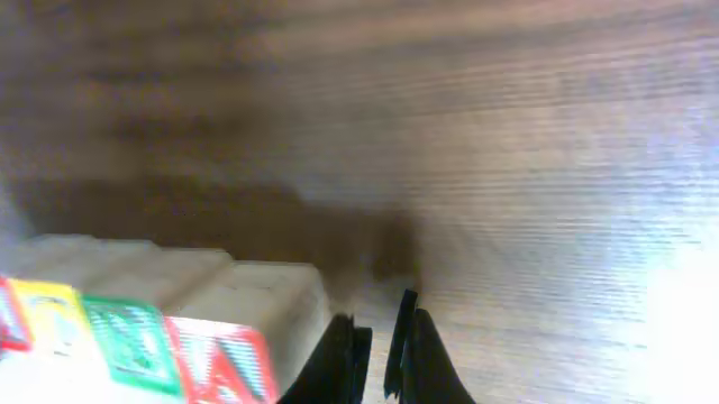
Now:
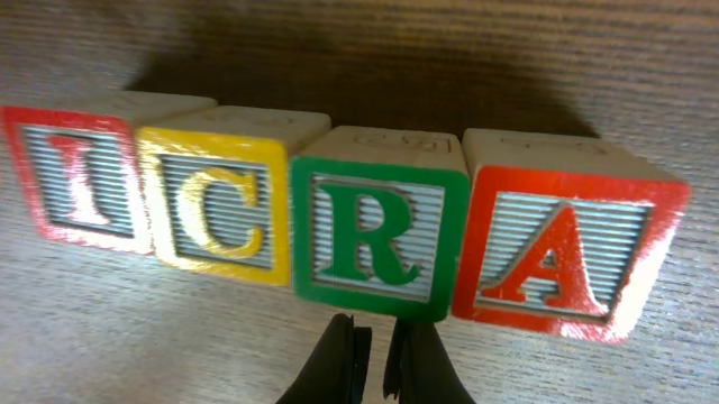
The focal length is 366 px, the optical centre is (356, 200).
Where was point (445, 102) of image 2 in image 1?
[221, 235]
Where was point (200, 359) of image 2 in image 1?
out of view
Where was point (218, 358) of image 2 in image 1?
out of view
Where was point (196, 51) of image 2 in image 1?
[88, 214]
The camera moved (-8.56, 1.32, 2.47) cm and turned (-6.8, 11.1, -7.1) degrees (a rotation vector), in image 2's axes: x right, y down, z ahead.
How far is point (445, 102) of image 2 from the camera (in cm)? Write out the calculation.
Same point in image 1: (221, 235)
Lens distortion: small
Corrected for the turn = (221, 235) rotated by (6.8, -11.1, 7.1) degrees = (133, 169)
Shift in x = 133 - 445 = -312 px
Pixels from centre = 133 - 356 = -223 px
Depth = (focal length · move right - pixels from centre · move ahead) / shift = (366 · (-8.56) - (-223) · 2.47) / (-312) = (-3132.96 - (-550.81)) / (-312) = -2582.15 / (-312) = 8.3 cm
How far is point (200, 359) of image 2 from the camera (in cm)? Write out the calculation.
Same point in image 1: out of view, so can't triangulate
Estimated depth ≈ 13.2 cm
